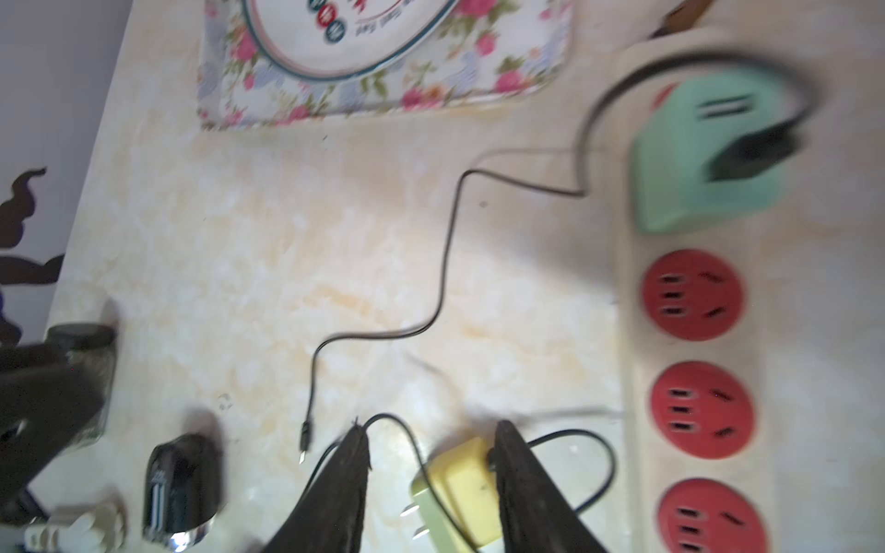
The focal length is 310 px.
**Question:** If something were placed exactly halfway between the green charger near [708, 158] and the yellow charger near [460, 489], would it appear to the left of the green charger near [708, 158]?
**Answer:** yes

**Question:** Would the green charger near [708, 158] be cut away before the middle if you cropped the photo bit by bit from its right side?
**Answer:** yes

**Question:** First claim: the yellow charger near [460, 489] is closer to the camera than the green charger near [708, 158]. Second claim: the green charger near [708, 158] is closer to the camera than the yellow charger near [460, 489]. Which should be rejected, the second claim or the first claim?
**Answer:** the first claim

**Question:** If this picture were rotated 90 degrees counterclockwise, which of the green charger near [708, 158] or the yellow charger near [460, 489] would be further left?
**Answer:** the green charger

